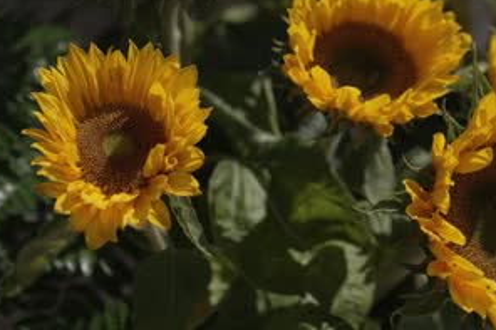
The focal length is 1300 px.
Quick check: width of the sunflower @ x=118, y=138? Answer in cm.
~10.4 centimetres
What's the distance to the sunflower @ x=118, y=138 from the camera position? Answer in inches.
~26.7 inches
